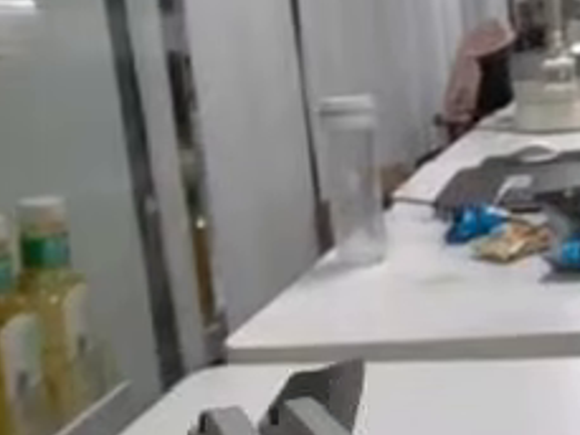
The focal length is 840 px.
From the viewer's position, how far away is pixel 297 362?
72.5 cm

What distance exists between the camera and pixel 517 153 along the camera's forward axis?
1.69 m

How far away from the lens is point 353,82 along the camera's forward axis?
378.4 centimetres

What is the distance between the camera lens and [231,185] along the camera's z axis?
8.478 feet

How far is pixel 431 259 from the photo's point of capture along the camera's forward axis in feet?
3.16

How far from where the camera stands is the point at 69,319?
2.597 feet

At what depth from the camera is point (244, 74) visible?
2682 millimetres

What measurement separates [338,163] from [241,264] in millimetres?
1692

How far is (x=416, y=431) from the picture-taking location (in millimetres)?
522

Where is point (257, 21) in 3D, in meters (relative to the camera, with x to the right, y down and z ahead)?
(-0.096, -0.645, 2.806)

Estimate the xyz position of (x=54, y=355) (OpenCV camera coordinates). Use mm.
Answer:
(-192, 116, 771)

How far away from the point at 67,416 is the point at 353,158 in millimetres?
395

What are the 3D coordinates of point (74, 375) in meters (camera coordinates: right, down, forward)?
(-0.180, 0.137, 0.791)

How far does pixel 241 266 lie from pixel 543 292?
1.91 meters

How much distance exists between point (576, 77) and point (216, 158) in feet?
3.44

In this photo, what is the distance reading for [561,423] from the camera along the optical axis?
0.50 m
